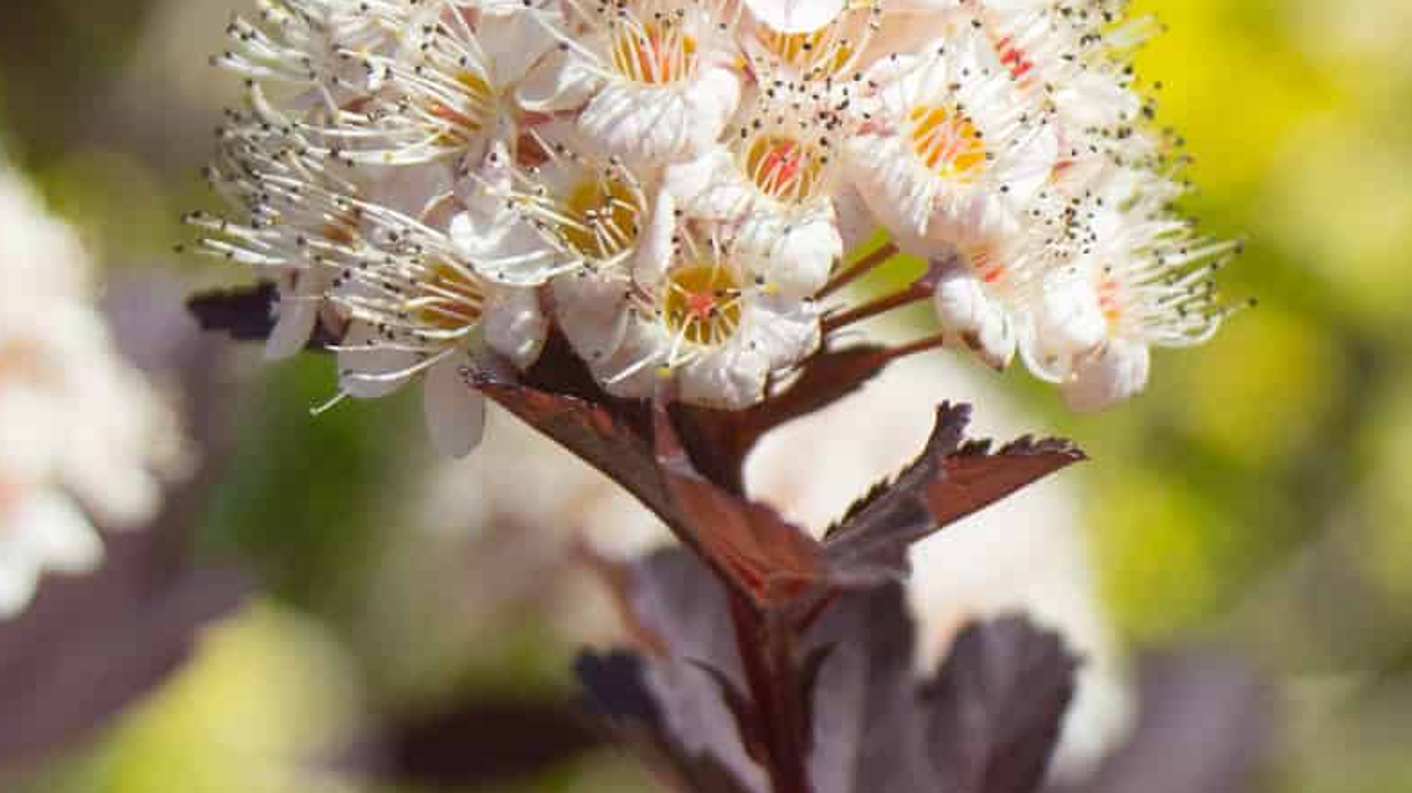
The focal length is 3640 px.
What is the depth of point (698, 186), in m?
0.165
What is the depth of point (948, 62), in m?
0.170
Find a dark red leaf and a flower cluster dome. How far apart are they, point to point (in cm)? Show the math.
Dark red leaf: at (864, 784), depth ≈ 18.5 cm
Flower cluster dome: at (700, 89), depth ≈ 16.6 cm
Gap in the image plane ≈ 3.5 cm
Depth gap = 18.5 − 16.6 = 1.9 cm
Distance = √(gap in the image plane² + depth gap²) = √(3.5² + 1.9²) = 4.0 cm
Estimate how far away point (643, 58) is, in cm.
16.7
